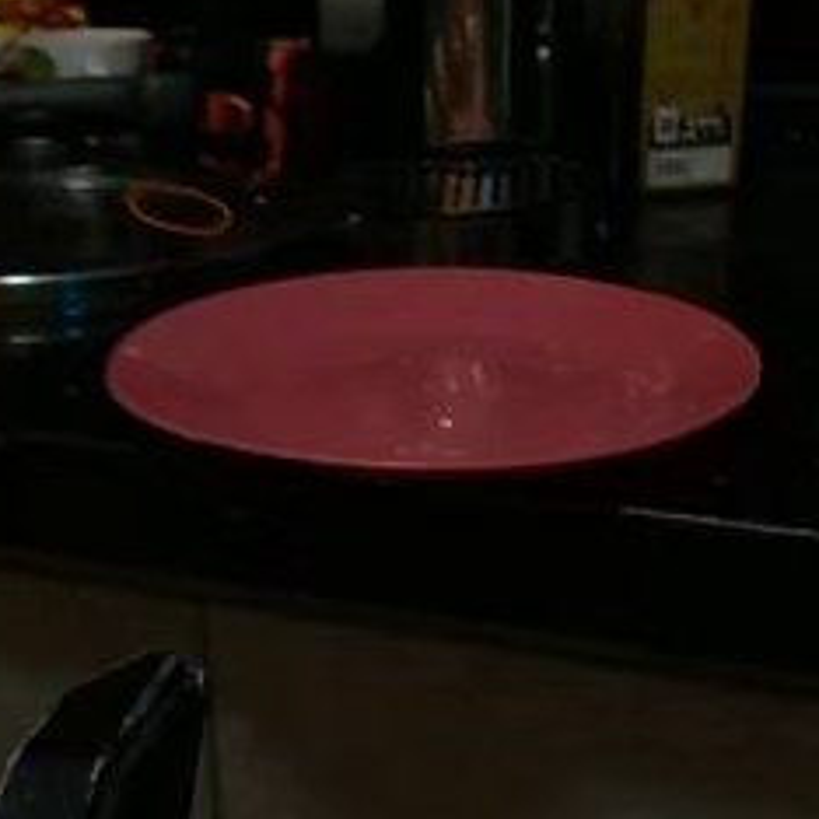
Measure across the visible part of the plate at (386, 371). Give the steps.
Actual size ~ 20.8 cm
Opposite edges: (110, 371), (757, 371)
Apparent size = 757 - 110 = 647 px
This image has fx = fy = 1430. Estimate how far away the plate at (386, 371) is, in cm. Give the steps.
Depth = focal length * actual size / apparent size = 1430 * 20.8 / 647 = 46.0 cm
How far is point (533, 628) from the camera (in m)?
0.418
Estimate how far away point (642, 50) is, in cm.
76.9
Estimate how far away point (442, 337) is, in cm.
53.9
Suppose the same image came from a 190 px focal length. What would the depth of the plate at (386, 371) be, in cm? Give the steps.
Depth = focal length * actual size / apparent size = 190 * 20.8 / 647 = 6.1 cm
